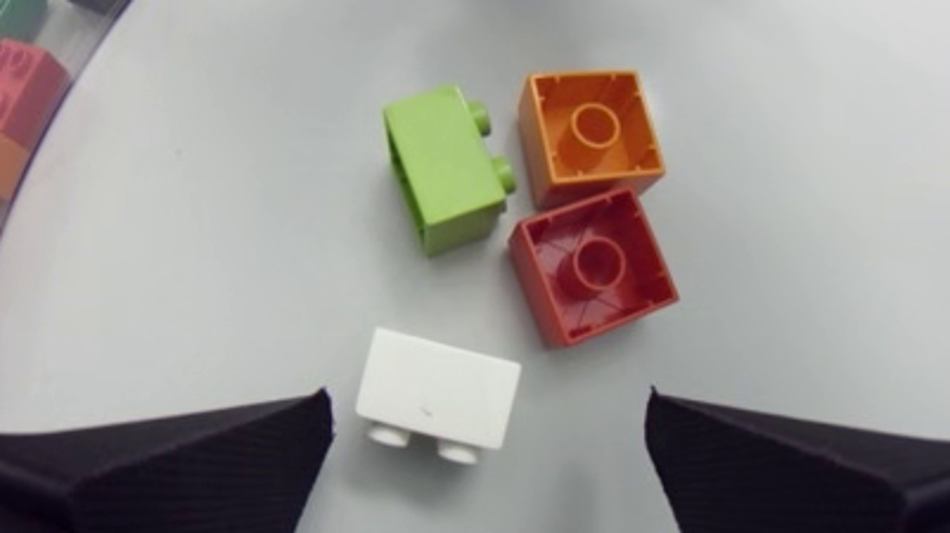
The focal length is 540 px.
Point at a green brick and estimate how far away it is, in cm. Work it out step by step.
Pixel: (453, 178)
Edges: (401, 184), (486, 153)
Size in the image = sqrt((486 - 401)**2 + (184 - 153)**2) = 90 px
True size ~ 2.0 cm
Depth = focal length * true size / size in the image = 540 * 2.0 / 90 = 12.0 cm
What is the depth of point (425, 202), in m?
0.115
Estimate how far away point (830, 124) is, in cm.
17.1
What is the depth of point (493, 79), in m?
0.158
